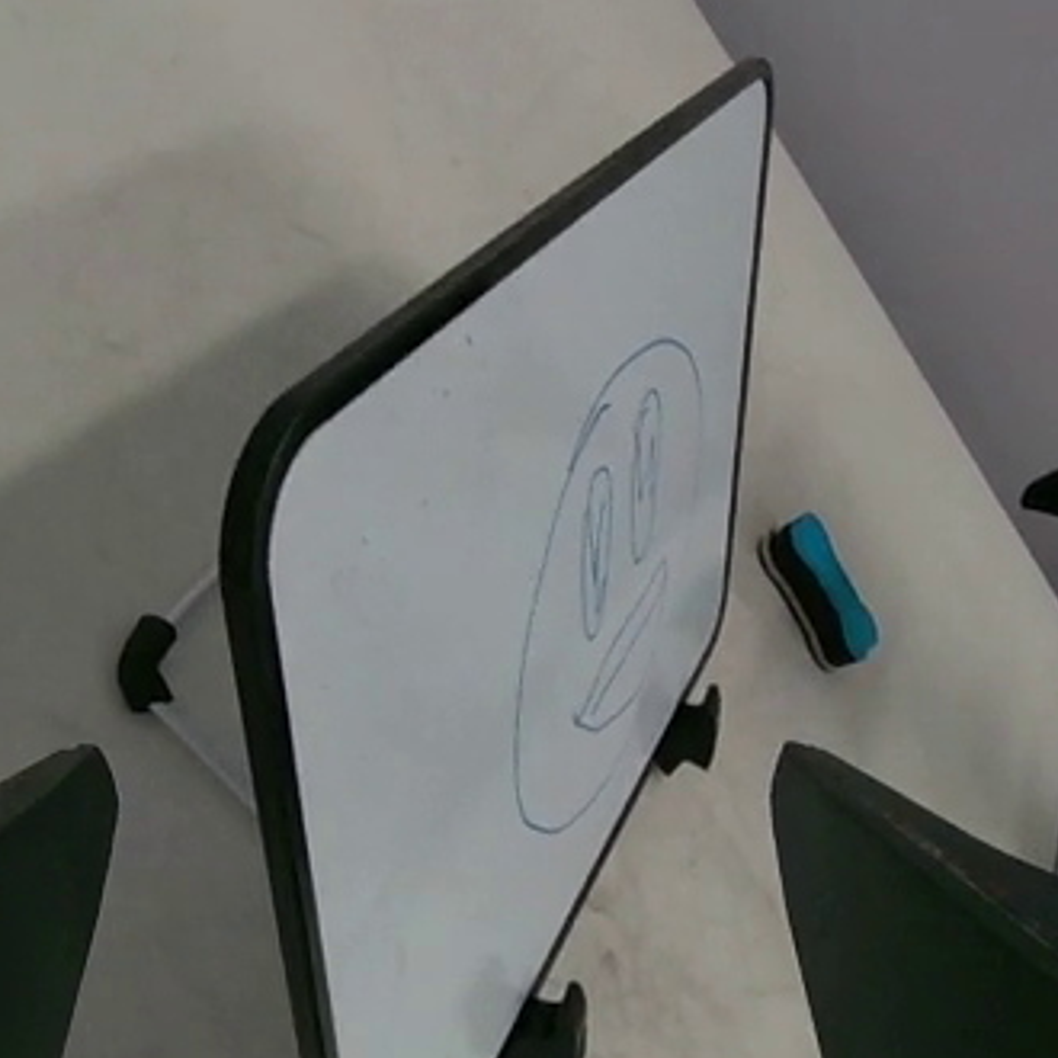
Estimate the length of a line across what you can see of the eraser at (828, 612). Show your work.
Real span ≈ 7.1 cm
Edges: (783, 527), (855, 662)
Apparent span = √((855 − 783)² + (662 − 527)²) = 153 px
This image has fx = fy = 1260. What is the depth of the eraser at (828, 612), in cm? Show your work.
Depth = focal length × real span / apparent span = 1260 × 7.1 / 153 = 58.5 cm
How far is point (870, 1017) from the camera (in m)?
0.120
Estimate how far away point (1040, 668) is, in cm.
81.3
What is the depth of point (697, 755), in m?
0.455
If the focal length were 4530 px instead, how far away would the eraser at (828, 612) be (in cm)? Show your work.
Depth = focal length × real span / apparent span = 4530 × 7.1 / 153 = 210.2 cm
